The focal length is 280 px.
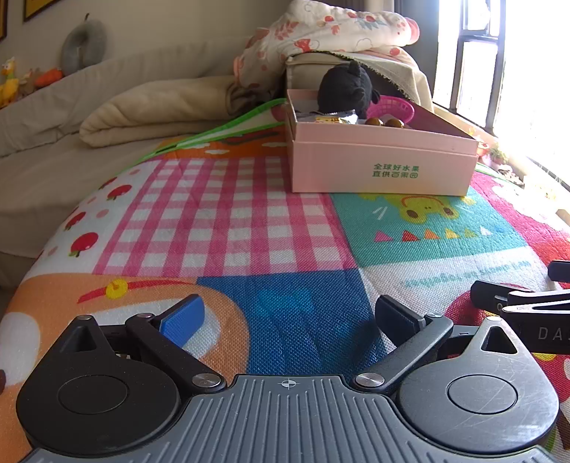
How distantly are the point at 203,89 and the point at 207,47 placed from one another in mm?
438

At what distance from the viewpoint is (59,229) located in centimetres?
23.3

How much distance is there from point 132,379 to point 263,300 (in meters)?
0.110

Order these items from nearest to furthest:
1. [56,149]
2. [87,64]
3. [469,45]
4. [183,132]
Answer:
[183,132] < [56,149] < [87,64] < [469,45]

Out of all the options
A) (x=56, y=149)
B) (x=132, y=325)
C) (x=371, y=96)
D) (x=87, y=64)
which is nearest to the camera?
(x=132, y=325)

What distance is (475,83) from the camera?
6.761 feet

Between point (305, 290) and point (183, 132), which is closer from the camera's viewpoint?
point (305, 290)

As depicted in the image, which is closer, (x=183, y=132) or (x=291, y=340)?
(x=291, y=340)

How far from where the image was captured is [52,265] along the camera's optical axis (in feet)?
0.571

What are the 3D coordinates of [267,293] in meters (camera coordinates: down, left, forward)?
(0.038, 0.011, 0.165)

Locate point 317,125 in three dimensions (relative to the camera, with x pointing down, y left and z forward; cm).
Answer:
(-8.9, -2.7, 22.0)

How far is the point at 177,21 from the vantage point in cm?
89.9

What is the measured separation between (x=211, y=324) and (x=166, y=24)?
4.345 ft

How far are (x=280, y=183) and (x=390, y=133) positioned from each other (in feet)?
0.389

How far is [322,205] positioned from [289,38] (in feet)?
1.311

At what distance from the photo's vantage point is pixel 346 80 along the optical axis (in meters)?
0.306

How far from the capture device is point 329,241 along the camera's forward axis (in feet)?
0.669

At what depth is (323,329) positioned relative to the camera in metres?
0.145

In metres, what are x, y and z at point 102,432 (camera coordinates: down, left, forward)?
(0.041, 0.037, 0.036)

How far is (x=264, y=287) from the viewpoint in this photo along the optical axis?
16.9cm

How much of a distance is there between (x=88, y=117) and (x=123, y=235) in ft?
2.054

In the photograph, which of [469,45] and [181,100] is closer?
[181,100]

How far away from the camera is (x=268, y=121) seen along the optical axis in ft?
1.391
